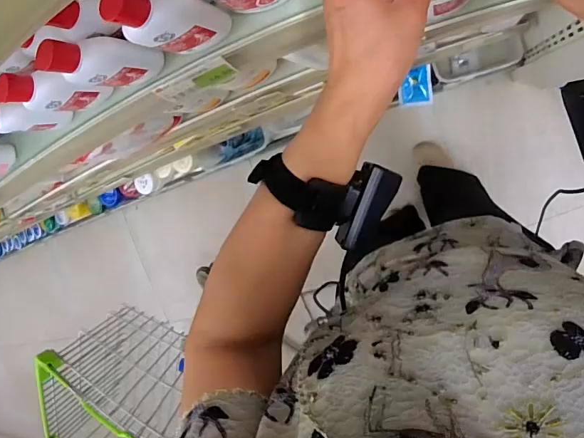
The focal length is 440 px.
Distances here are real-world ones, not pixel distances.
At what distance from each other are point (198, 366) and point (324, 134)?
0.19 meters

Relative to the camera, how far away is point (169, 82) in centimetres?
38.6

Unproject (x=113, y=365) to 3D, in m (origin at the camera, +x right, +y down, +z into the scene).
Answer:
(-0.389, 0.309, 0.836)

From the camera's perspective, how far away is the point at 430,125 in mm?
1199

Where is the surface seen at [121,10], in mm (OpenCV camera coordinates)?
(-116, -124, 241)

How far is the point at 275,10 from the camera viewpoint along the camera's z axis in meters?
0.34

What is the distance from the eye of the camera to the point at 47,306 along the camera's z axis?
1932mm

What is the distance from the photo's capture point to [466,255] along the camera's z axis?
1.016ft

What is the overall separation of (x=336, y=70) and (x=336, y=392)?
7.82 inches

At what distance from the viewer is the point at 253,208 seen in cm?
30.8

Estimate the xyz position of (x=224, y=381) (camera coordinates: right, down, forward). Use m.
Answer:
(-0.054, 0.118, 0.304)

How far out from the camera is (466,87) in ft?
3.66

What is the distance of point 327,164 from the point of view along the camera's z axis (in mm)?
286

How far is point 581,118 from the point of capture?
0.935 ft
